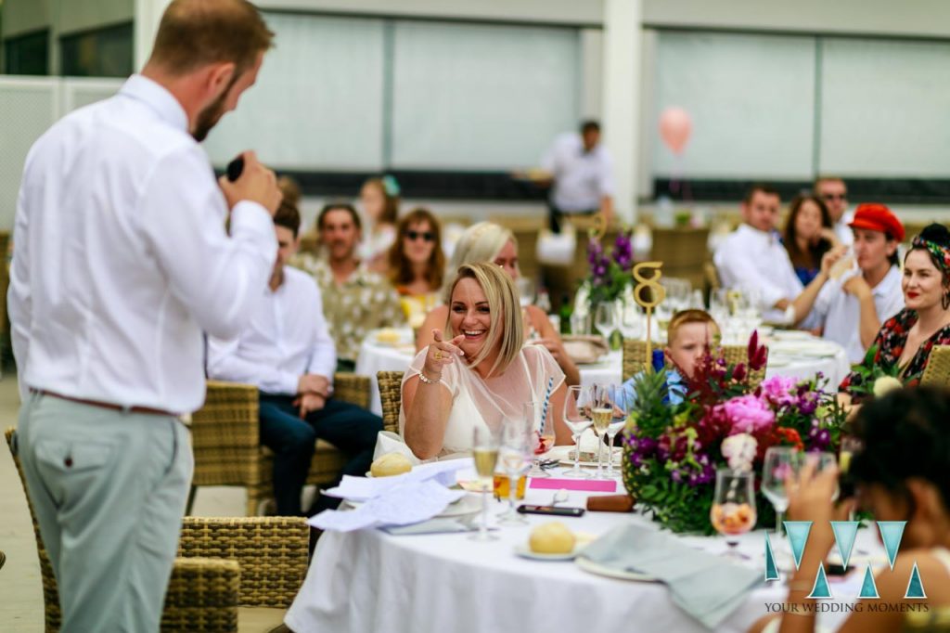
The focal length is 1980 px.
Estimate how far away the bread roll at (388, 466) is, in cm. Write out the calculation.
Edges: (369, 469), (412, 465)
Actual size: about 10.1 cm
Size in the image = sqrt((412 - 369)^2 + (469 - 465)^2) = 43 px
Depth = focal length * actual size / size in the image = 1980 * 10.1 / 43 = 465.1 cm
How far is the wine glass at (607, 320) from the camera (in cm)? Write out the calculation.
Edges: (604, 302), (606, 339)
Actual size: about 16.4 cm
Size in the image = sqrt((606 - 604)^2 + (339 - 302)^2) = 37 px
Depth = focal length * actual size / size in the image = 1980 * 16.4 / 37 = 877.6 cm
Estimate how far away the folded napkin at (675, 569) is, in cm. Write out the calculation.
Edges: (597, 536), (740, 607)
Actual size: about 28.5 cm
Size in the image = sqrt((740 - 597)^2 + (607 - 536)^2) = 160 px
Depth = focal length * actual size / size in the image = 1980 * 28.5 / 160 = 352.7 cm
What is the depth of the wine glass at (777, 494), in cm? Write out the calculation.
Edges: (793, 448), (777, 532)
Actual size: about 15.5 cm
Size in the image = sqrt((793 - 777)^2 + (532 - 448)^2) = 86 px
Depth = focal length * actual size / size in the image = 1980 * 15.5 / 86 = 356.9 cm
